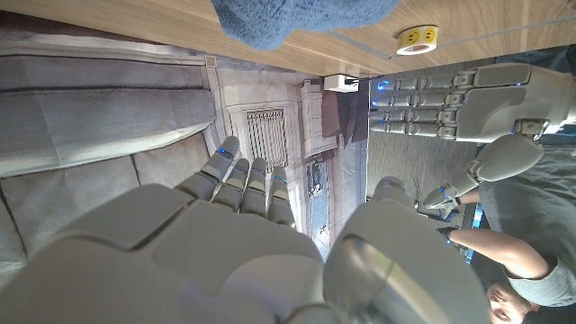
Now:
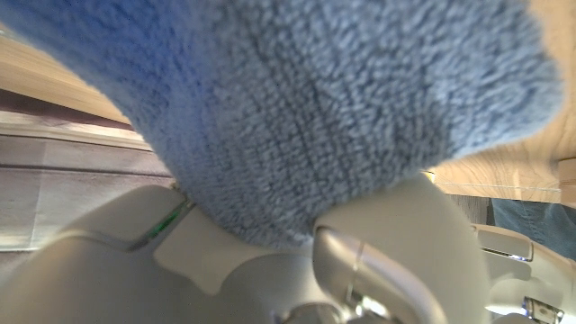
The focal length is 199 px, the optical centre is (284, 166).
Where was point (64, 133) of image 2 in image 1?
[37, 48]
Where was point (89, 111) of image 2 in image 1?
[50, 14]
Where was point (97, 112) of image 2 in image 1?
[60, 15]
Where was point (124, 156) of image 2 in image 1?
[110, 69]
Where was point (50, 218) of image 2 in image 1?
[66, 137]
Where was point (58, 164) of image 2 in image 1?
[47, 83]
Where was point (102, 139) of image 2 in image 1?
[79, 50]
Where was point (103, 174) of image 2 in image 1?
[96, 90]
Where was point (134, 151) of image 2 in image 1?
[118, 63]
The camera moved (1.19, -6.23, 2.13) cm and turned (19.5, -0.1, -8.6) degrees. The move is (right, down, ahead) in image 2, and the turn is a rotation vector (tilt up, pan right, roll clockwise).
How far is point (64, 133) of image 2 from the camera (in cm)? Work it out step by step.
In image 1: (37, 48)
Lens distortion: small, but non-square pixels can throw off triangulation
Estimated depth ≈ 35.1 cm
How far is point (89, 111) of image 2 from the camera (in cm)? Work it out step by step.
In image 1: (50, 14)
Lens distortion: small, but non-square pixels can throw off triangulation
Estimated depth ≈ 35.3 cm
